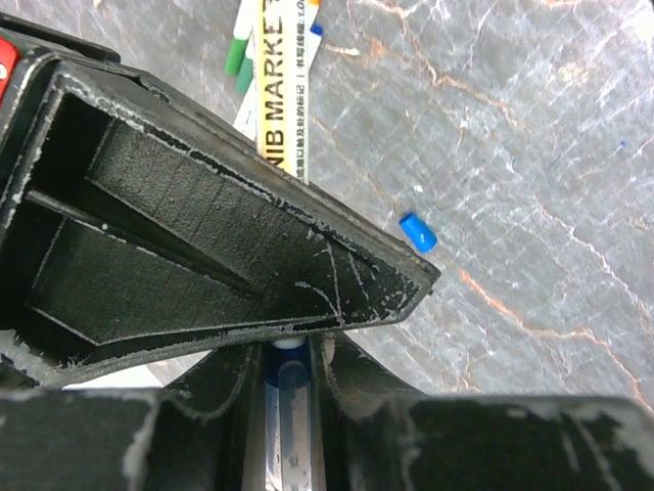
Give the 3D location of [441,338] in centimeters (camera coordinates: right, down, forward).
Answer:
(10.5, 8.5, 41.6)

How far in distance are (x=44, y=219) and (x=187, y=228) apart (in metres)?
0.029

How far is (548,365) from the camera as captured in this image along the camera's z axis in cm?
38.8

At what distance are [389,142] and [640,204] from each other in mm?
165

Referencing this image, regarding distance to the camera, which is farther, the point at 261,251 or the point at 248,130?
the point at 248,130

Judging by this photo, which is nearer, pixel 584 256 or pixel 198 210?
pixel 198 210

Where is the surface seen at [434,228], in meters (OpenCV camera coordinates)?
(0.085, -0.013, 0.359)

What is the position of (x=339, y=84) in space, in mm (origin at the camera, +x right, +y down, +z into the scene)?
(9, -118, 324)

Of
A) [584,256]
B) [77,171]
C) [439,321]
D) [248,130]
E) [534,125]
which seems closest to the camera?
[77,171]

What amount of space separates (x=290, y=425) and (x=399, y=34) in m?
0.262

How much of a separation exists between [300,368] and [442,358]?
0.347 meters

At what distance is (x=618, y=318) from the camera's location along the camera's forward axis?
0.341 m

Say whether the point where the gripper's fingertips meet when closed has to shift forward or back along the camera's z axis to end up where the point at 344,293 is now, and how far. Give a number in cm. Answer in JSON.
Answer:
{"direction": "back", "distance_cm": 4.9}

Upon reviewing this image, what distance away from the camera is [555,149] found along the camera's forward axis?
29.6cm

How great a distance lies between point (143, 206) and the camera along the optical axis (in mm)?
92

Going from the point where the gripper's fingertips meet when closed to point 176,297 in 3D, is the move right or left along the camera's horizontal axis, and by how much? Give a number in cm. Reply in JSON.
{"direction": "left", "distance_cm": 2.1}

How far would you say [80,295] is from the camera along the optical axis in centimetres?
9.8

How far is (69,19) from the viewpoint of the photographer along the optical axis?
1.253 feet

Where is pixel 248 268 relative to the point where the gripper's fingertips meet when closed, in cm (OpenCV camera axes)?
(-0.4, -1.4, -5.2)

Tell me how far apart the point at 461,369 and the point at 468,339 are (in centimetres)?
4.0

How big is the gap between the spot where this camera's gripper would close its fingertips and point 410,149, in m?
0.216

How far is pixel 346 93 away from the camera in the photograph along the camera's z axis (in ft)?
1.070

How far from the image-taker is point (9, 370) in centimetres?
10.1

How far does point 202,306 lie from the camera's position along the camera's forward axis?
9.9 centimetres

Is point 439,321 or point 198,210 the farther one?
point 439,321

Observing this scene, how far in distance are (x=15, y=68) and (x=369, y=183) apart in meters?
0.308

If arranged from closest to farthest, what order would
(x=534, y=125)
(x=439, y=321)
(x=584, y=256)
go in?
(x=534, y=125), (x=584, y=256), (x=439, y=321)
